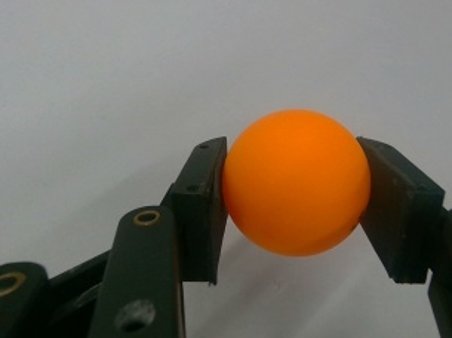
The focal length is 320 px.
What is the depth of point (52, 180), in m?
0.143
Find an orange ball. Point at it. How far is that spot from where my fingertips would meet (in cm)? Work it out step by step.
Where the fingertips would meet: at (286, 166), depth ≈ 11.2 cm
Orange ball: at (295, 168), depth ≈ 8.2 cm
Ahead = object depth − fingertip depth = 8.2 − 11.2 = -3.0 cm
Right of the fingertips ≈ 0.0 cm
Down from the fingertips ≈ 0.0 cm
Straight-line distance = √(ahead² + right² + down²) = √((-3.0)² + 0.0² + 0.0²) = 3.0 cm
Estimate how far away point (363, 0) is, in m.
0.234
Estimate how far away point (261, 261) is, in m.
0.133
